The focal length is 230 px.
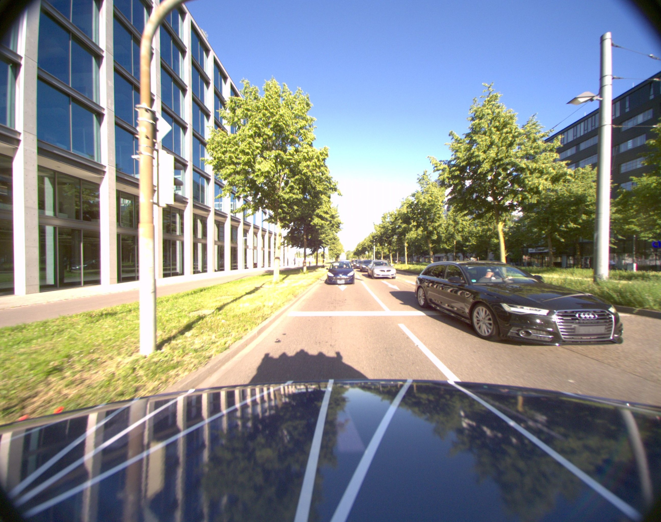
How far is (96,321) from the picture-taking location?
6997 millimetres

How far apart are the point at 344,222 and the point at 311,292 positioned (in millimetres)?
21730

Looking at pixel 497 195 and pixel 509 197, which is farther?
pixel 497 195

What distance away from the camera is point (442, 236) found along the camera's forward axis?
1925 inches

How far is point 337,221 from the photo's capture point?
32.4 metres

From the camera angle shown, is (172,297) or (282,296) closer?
(282,296)

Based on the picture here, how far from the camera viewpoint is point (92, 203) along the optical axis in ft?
85.1

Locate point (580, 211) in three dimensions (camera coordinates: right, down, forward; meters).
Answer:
(21.09, -4.44, 19.69)

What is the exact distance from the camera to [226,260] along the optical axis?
29.3 m

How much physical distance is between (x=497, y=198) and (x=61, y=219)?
2478 cm

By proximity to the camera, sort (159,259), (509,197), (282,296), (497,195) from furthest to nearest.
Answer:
(159,259) → (497,195) → (509,197) → (282,296)

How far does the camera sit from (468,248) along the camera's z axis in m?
51.1

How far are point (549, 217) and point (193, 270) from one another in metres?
34.6

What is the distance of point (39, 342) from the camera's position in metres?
5.04

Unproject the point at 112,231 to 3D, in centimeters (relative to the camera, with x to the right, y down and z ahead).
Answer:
(-1375, -204, 1454)

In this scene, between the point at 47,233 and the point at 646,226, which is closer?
the point at 47,233

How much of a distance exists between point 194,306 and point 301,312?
146 inches

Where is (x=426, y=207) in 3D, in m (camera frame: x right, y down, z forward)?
(9.04, -5.35, 22.06)

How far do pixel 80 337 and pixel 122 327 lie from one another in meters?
0.74

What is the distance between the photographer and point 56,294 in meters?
11.4

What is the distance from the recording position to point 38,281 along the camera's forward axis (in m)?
11.0

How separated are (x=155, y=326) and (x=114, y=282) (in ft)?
44.6

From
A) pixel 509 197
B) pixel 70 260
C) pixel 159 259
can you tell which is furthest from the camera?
pixel 159 259
